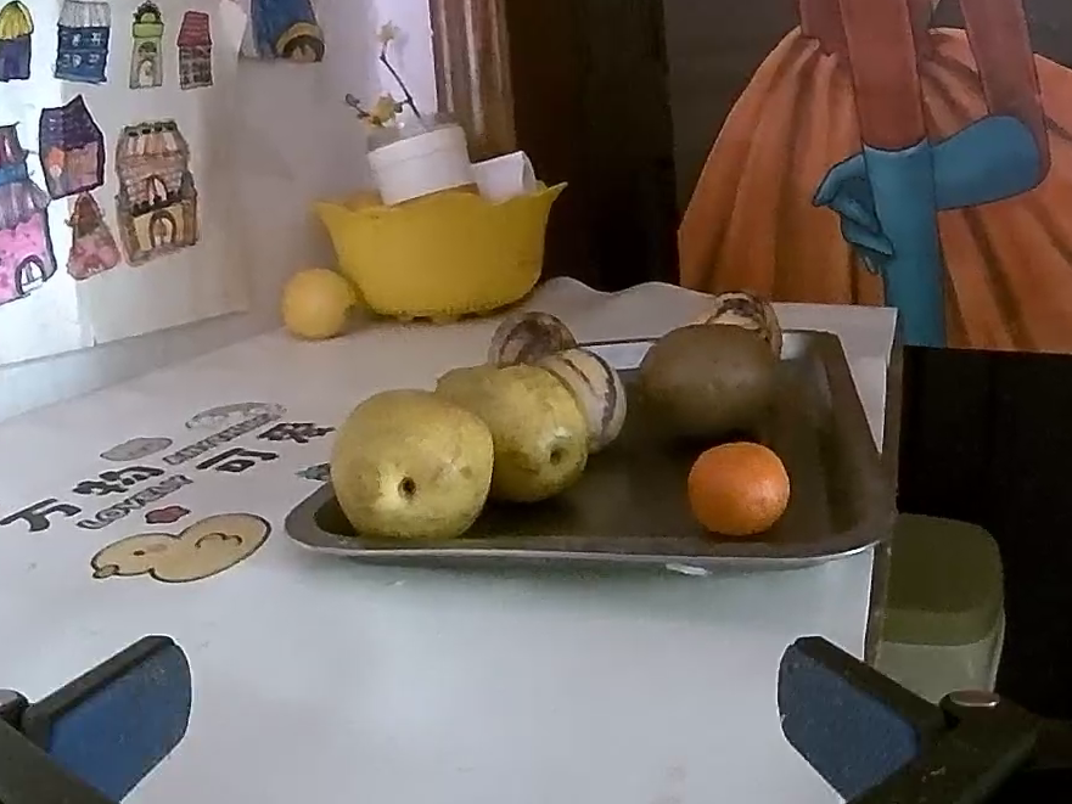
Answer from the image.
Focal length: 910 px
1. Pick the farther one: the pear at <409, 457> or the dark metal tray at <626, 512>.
dark metal tray
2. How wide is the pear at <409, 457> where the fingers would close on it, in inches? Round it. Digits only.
2
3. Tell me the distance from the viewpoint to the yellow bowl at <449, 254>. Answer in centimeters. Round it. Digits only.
69
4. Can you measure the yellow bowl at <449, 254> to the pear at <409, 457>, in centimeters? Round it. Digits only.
44
